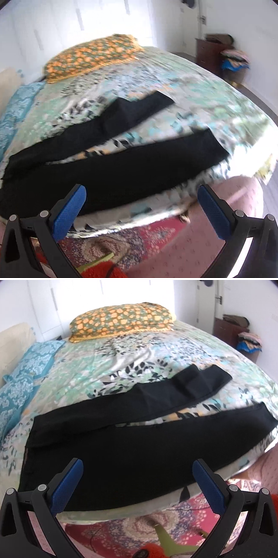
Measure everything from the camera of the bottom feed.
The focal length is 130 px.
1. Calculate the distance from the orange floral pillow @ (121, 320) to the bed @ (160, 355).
Around 22.2 inches.
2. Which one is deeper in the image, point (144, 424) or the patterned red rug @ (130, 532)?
The patterned red rug @ (130, 532).
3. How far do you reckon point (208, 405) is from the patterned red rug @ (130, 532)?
Around 27.1 inches.
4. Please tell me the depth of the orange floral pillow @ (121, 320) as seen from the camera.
Around 33.8 inches.
